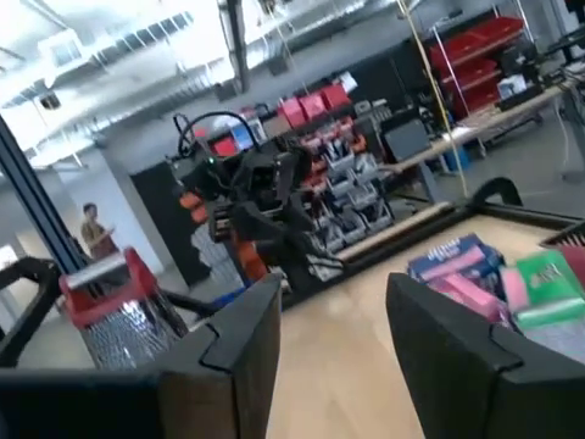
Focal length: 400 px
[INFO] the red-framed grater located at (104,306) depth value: 21.2 in
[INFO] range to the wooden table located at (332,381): 17.5 in
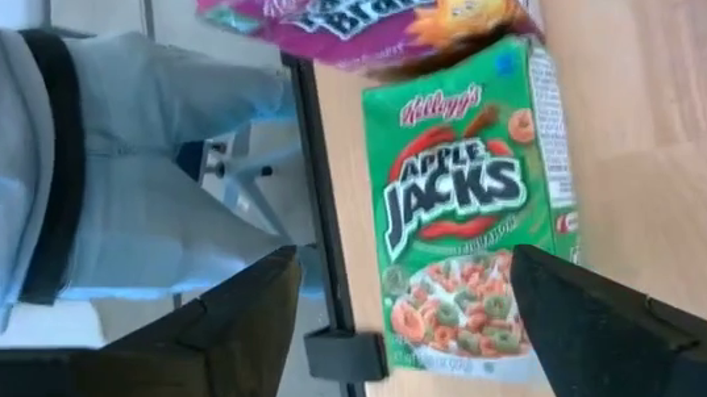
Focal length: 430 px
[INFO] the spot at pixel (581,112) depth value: 6.5 in
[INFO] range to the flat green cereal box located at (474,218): 5.9 in
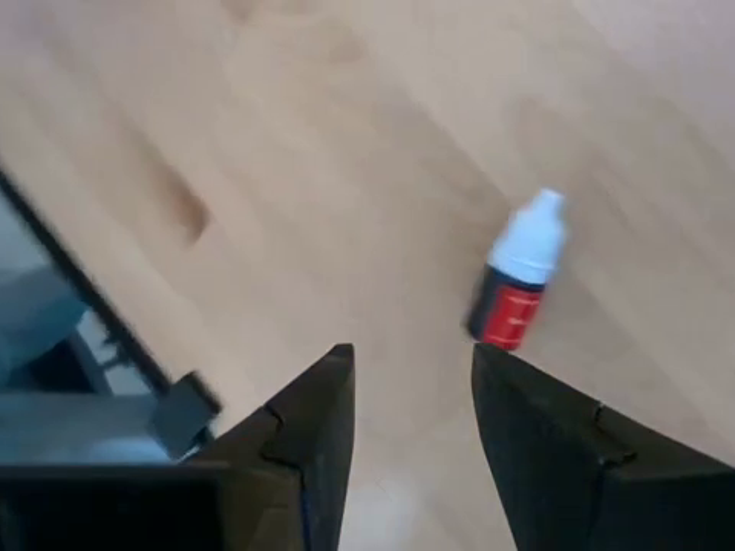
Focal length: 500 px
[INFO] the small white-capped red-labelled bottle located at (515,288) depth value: 5.6 in
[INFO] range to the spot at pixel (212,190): 8.2 in
